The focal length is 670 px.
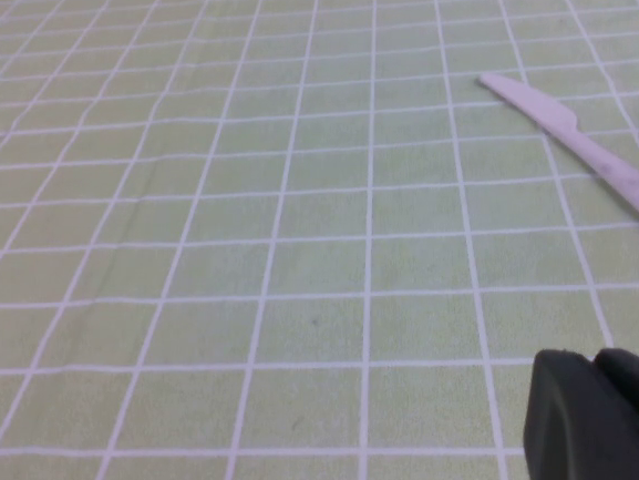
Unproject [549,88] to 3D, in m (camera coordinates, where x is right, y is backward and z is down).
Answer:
(0.132, -0.389, -0.087)

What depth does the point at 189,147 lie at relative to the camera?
39.1cm

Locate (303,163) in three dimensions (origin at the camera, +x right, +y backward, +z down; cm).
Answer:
(-0.8, -36.3, -4.1)

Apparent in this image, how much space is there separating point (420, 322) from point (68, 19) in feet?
1.455

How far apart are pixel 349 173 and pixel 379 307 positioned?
0.098 meters

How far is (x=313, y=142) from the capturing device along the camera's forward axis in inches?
14.86

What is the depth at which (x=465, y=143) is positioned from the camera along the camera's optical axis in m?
0.357

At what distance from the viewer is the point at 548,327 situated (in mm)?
256

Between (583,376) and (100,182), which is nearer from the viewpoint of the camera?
(583,376)

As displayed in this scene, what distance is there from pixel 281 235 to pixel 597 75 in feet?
0.704

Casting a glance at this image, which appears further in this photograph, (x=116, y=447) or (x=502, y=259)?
(x=502, y=259)

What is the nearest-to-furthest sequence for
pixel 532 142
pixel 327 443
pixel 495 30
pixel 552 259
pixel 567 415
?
pixel 567 415, pixel 327 443, pixel 552 259, pixel 532 142, pixel 495 30

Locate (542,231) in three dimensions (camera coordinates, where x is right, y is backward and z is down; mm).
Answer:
(98, -297, -4)

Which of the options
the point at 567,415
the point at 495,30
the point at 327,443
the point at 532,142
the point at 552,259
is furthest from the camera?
the point at 495,30

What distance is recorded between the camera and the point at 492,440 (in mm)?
223

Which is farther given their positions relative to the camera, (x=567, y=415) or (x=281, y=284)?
(x=281, y=284)

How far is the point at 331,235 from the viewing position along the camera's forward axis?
1.031ft

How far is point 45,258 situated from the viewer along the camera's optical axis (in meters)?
0.330

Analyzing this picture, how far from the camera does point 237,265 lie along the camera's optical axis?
1.009ft

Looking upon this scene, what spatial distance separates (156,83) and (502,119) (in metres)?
0.229

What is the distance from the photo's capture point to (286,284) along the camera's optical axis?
29.4cm

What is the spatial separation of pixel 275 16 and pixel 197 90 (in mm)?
115

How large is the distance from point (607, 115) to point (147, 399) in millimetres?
272
